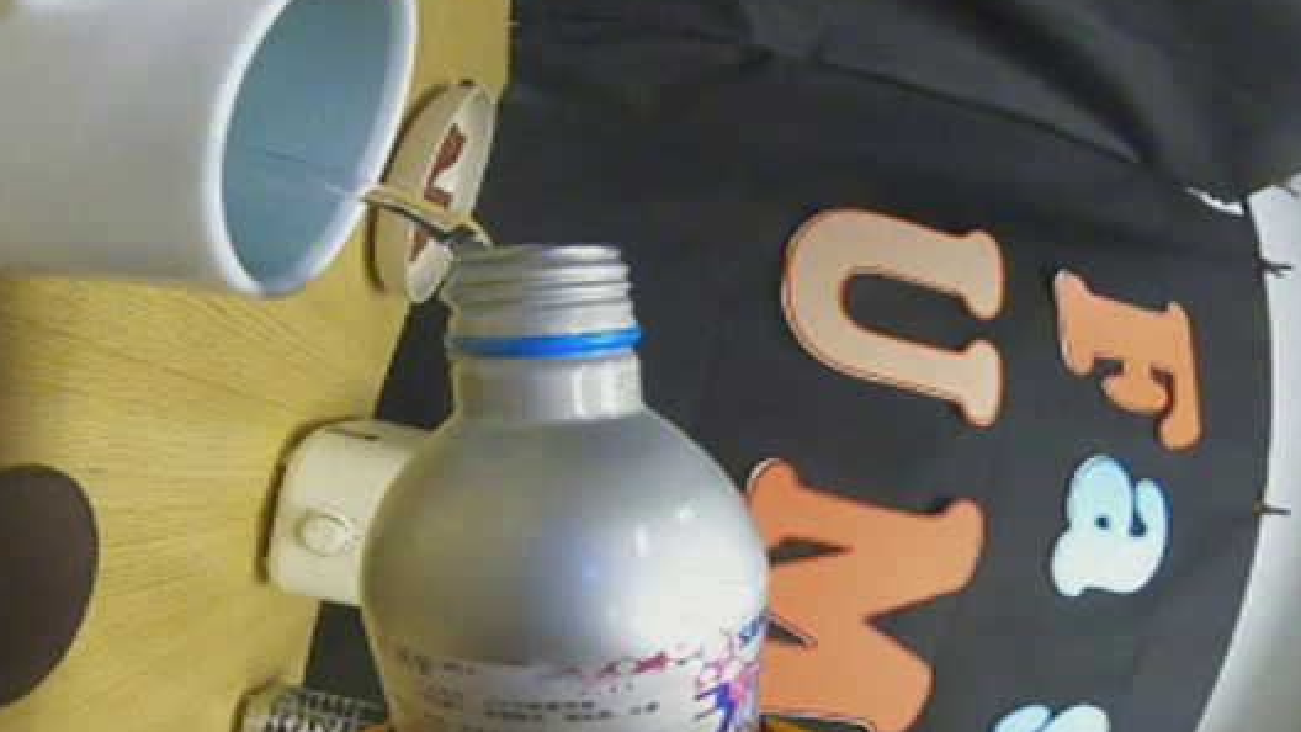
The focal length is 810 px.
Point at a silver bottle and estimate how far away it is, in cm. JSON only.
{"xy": [570, 575], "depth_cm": 9.9}
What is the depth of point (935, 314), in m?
0.83
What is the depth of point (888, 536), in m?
0.83
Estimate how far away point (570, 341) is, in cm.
10.4
